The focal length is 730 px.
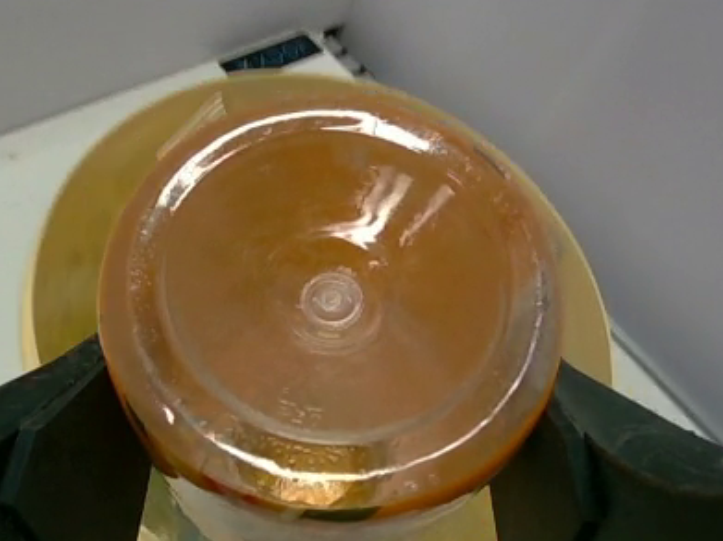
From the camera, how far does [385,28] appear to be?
0.737 m

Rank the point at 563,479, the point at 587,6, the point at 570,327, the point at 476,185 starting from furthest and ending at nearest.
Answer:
the point at 587,6
the point at 570,327
the point at 476,185
the point at 563,479

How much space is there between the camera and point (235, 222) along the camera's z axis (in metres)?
0.111

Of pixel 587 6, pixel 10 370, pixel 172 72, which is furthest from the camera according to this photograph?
pixel 172 72

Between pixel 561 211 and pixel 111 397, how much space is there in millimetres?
616

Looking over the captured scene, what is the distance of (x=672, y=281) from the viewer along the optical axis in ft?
2.070

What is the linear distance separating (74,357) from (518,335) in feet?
0.222

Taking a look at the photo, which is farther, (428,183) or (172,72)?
(172,72)

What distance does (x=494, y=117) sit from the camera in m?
0.688

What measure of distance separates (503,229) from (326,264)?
0.090 ft

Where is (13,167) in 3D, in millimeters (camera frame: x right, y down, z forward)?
(-267, -80, 548)

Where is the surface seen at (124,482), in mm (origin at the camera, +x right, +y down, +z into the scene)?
(-39, 35, 120)

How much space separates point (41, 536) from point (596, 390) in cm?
7.4

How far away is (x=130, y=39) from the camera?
57.4cm

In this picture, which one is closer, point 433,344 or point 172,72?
point 433,344

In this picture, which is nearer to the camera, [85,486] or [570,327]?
[85,486]

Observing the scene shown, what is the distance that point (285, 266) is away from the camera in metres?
0.111

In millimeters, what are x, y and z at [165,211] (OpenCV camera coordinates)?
(-29, -9, 106)

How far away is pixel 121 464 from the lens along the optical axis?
118 millimetres

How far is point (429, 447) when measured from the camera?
0.094 metres

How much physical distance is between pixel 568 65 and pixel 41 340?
1.638 feet

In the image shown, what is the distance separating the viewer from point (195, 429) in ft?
0.303

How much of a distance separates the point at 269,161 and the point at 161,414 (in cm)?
4.3
